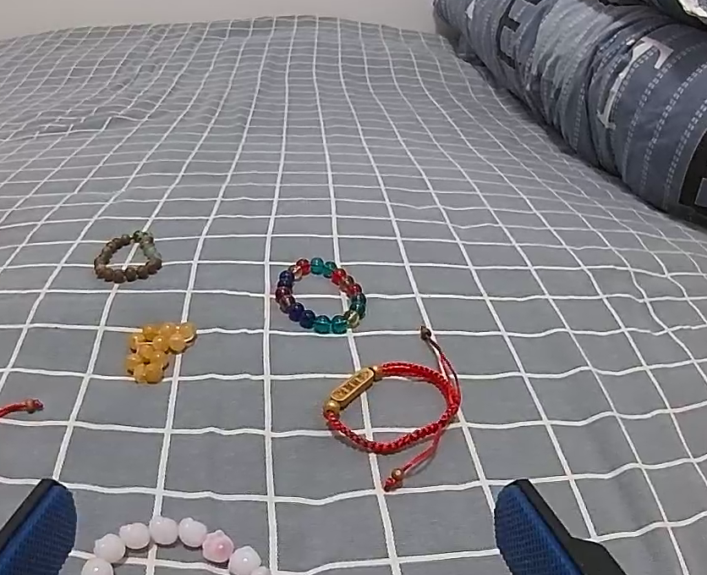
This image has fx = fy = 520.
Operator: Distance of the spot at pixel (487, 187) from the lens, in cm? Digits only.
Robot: 54.0
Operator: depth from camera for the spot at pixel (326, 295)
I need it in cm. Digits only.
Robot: 34.0
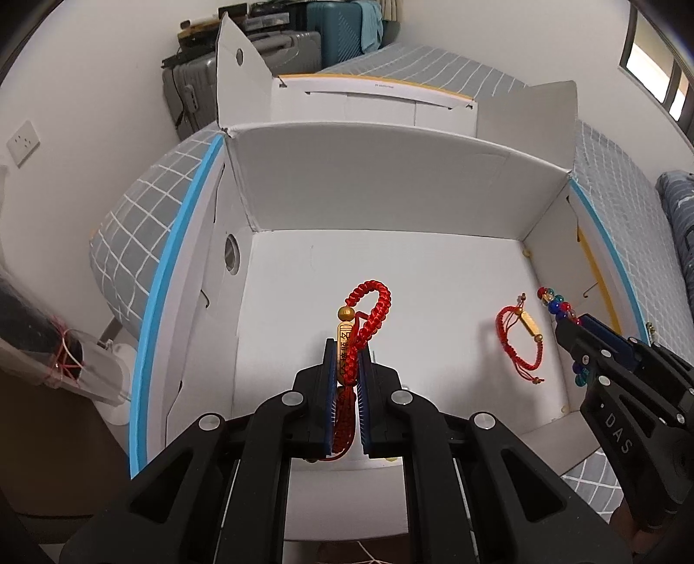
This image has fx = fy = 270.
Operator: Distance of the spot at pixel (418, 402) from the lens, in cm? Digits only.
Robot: 7.5
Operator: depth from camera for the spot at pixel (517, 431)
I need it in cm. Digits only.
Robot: 18.0
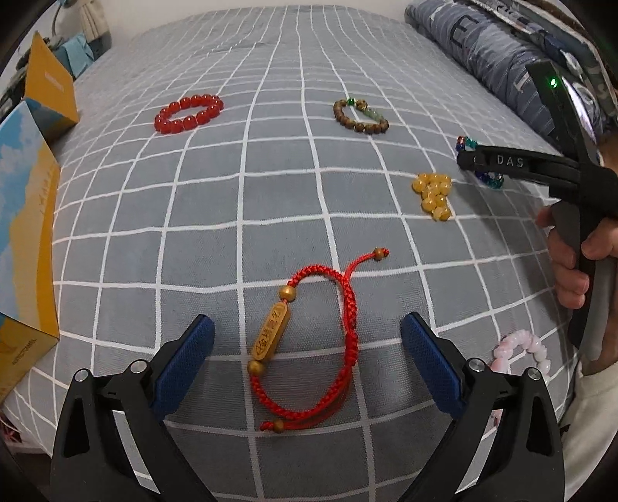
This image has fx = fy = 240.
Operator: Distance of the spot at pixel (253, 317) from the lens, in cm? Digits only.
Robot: 10.8
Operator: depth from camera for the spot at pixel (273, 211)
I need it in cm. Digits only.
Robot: 13.6
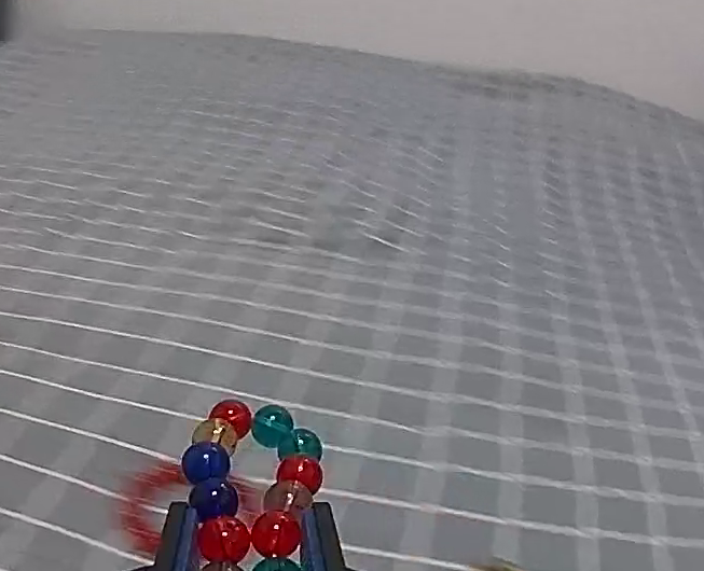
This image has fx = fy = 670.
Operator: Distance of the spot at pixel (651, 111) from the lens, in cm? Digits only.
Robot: 106.2
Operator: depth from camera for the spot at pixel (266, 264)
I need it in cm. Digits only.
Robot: 59.7
